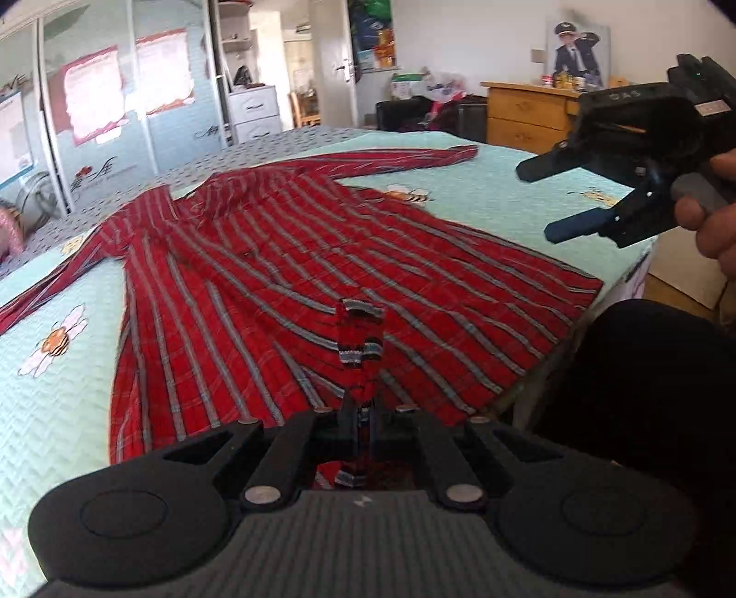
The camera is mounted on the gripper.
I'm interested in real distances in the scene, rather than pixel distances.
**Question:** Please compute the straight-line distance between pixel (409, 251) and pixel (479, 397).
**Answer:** 0.195m or so.

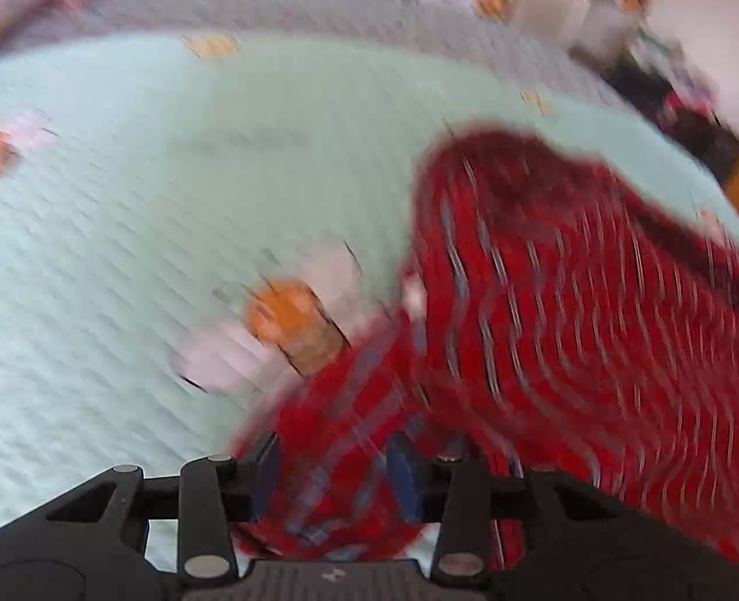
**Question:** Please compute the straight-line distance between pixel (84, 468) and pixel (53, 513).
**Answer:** 0.125m or so.

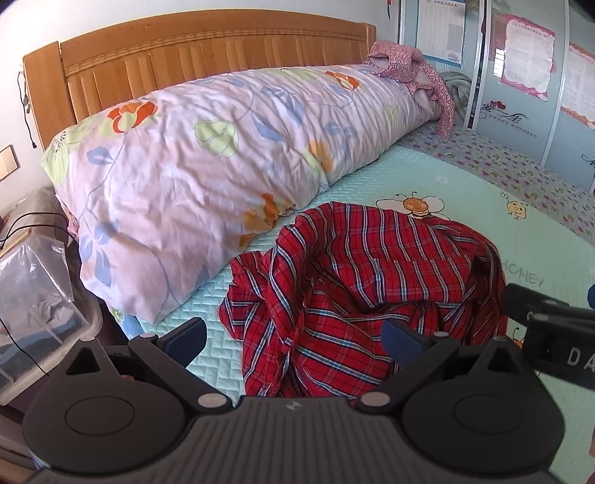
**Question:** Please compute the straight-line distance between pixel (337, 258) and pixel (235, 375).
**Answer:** 0.197m or so.

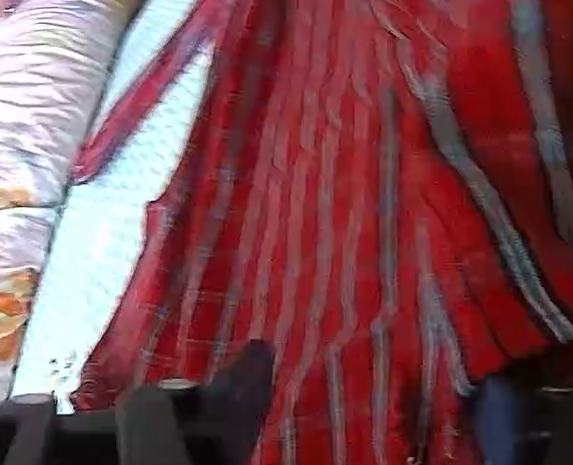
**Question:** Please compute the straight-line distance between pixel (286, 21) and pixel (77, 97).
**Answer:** 0.697m or so.

